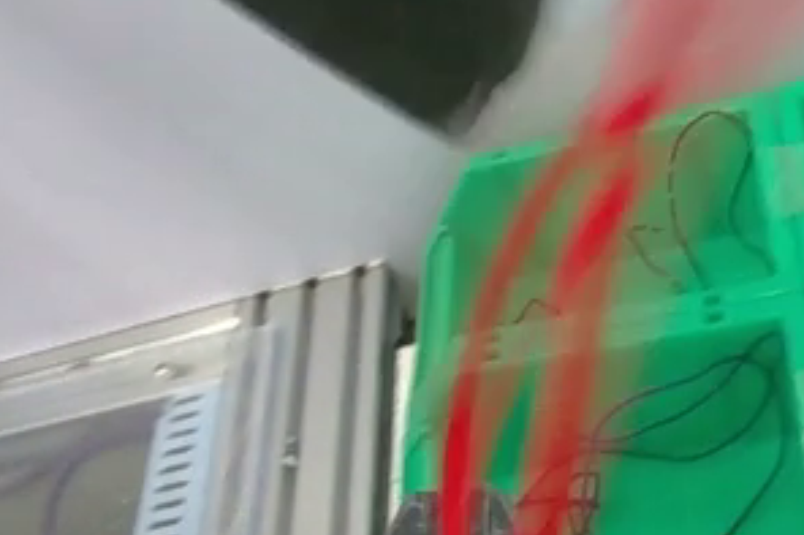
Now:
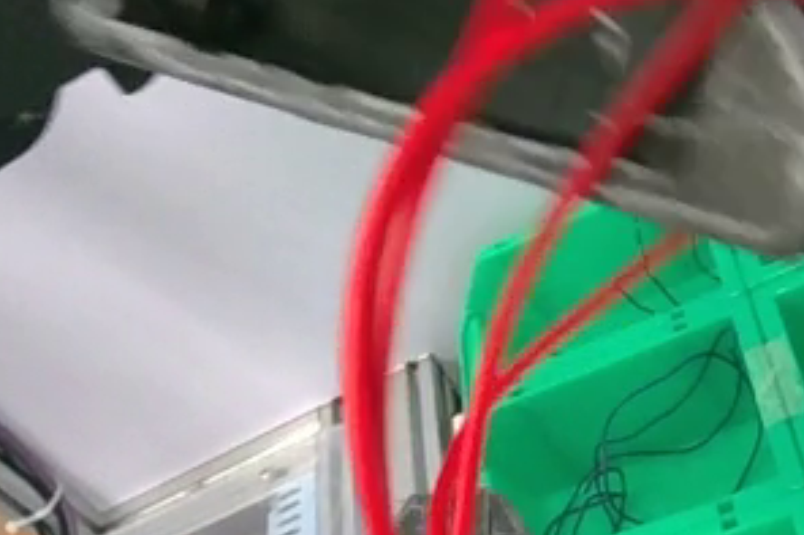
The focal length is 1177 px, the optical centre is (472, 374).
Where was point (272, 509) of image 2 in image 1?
[164, 414]
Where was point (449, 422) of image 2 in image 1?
[394, 354]
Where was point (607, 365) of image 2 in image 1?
[612, 346]
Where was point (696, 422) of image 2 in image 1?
[705, 431]
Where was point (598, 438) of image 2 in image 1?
[579, 425]
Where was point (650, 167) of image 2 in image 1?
moved
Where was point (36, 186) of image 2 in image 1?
out of view
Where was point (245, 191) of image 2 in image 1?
[191, 26]
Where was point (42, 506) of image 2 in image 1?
out of view
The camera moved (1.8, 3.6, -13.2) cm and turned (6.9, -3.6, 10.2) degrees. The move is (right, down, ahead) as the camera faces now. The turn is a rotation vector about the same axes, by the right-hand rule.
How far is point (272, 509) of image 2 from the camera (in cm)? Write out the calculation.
In image 1: (164, 414)
Lens distortion: small
Without the rotation = (164, 414) rotated by (-6.9, 3.6, -10.2) degrees = (262, 603)
Disparity in y = 603 − 509 = 94 px
Pixels from centre = 603 − 374 = 229 px
Depth = (focal length × move down − pixels from centre × move ahead) ÷ disparity = (1177 × 3.6 − 229 × (-13.2)) ÷ 94 = (4237.2 − (-3022.8)) ÷ 94 = 7260 ÷ 94 = 77.2 cm
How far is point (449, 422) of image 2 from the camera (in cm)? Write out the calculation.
In image 1: (394, 354)
Lens distortion: small
Without the rotation = (394, 354) rotated by (-6.9, 3.6, -10.2) degrees = (478, 503)
Disparity in y = 503 − 422 = 81 px
Pixels from centre = 503 − 374 = 129 px
Depth = (focal length × move down − pixels from centre × move ahead) ÷ disparity = (1177 × 3.6 − 129 × (-13.2)) ÷ 81 = (4237.2 − (-1702.8)) ÷ 81 = 5940 ÷ 81 = 73.3 cm
